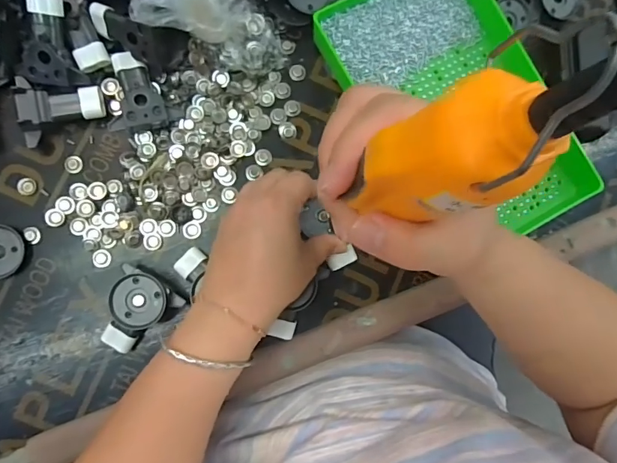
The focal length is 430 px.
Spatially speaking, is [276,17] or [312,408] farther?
[276,17]

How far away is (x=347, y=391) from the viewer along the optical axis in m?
0.334

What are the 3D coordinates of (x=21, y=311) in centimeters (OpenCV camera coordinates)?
(-23.3, 6.6, 35.9)

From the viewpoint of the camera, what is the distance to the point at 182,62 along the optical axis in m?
0.381

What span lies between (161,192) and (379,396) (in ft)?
0.799

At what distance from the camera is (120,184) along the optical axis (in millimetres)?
371

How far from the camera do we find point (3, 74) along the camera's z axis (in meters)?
0.361

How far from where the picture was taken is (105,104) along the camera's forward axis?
1.230ft

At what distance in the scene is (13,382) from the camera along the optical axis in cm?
35.2

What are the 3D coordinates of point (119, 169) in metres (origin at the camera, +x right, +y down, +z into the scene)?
(-0.161, -0.053, 0.376)

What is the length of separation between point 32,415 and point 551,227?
18.56 inches

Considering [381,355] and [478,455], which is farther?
[381,355]

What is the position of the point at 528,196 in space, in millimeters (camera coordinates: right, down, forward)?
(196, -31, 378)

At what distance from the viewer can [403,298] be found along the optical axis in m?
0.367

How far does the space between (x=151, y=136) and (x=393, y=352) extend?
281 mm

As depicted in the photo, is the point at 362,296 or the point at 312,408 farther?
the point at 362,296

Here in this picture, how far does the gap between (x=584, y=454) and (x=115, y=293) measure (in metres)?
0.340

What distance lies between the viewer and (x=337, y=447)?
0.289 meters

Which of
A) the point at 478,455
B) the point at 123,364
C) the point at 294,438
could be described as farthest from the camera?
the point at 123,364

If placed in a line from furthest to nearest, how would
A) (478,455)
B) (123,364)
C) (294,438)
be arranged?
(123,364) > (294,438) > (478,455)

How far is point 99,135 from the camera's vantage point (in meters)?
0.378

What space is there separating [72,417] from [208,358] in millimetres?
176

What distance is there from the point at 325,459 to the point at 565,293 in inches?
7.30
